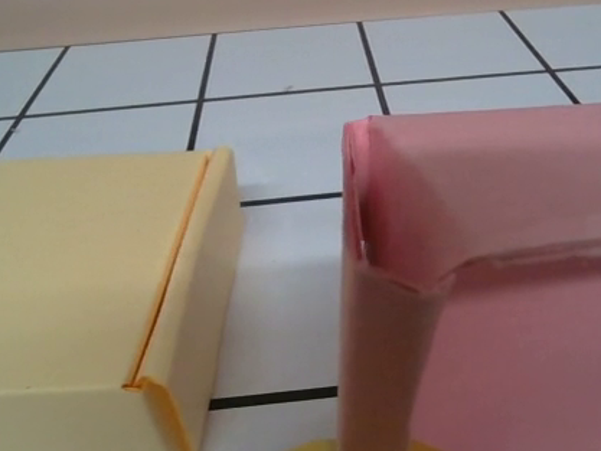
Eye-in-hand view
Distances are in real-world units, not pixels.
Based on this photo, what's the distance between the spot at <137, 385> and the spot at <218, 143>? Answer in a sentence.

My estimate is 17.9 cm.

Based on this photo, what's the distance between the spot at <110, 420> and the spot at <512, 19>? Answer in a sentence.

My estimate is 36.4 cm.

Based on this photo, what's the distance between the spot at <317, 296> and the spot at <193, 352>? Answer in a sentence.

My estimate is 6.0 cm.

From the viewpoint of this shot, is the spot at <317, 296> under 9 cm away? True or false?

False

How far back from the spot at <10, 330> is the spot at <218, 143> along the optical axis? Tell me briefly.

by 14.5 cm

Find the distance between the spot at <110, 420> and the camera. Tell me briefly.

Roughly 13.3 cm from the viewpoint.

